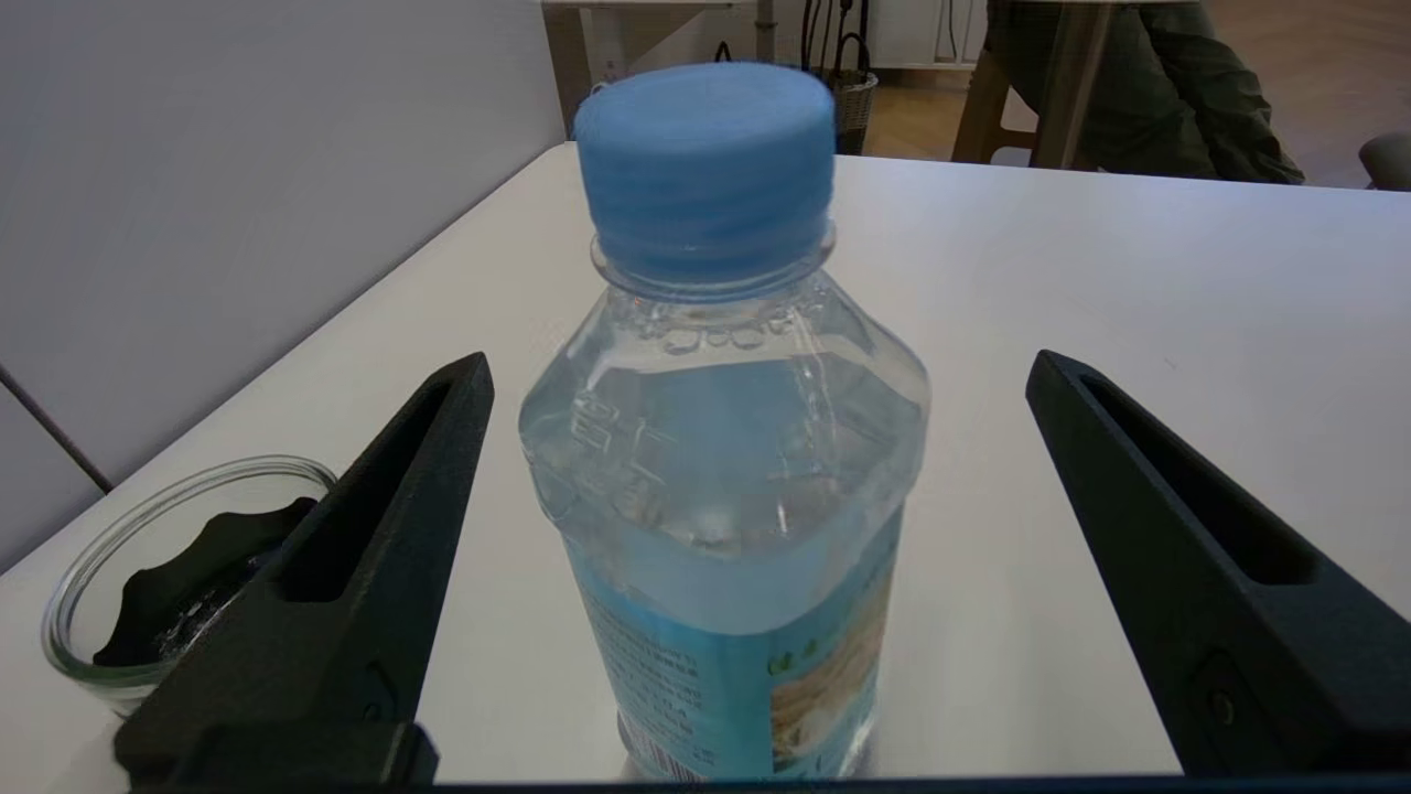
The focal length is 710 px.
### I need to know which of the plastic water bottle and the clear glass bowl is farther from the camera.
clear glass bowl

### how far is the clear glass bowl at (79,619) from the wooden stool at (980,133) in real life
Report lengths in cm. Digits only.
218.2

